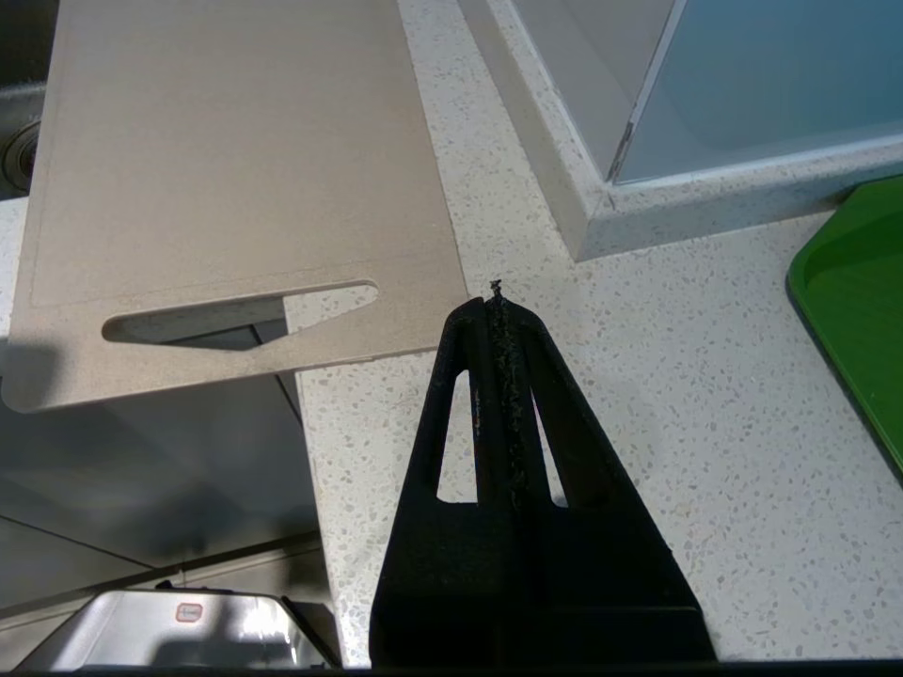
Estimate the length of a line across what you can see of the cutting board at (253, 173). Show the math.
True size ≈ 25.5 cm
Edges: (28, 208), (431, 147)
Size in the image = √((431 − 28)² + (208 − 147)²) = 408 px
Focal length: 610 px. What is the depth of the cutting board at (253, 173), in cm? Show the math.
Depth = focal length × true size ÷ size in the image = 610 × 25.5 ÷ 408 = 38.1 cm
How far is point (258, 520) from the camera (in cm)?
90.2
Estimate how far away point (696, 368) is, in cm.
33.9
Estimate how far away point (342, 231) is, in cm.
37.1
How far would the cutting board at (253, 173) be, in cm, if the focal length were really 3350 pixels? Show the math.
Depth = focal length × true size ÷ size in the image = 3350 × 25.5 ÷ 408 = 209.4 cm
